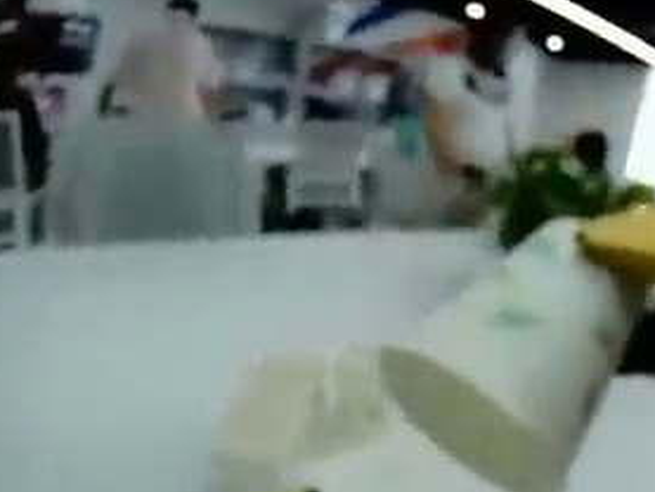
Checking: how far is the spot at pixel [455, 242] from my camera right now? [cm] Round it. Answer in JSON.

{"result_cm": 142}

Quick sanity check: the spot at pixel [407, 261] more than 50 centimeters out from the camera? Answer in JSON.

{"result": true}

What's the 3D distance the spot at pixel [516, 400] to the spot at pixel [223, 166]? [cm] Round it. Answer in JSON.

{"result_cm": 116}

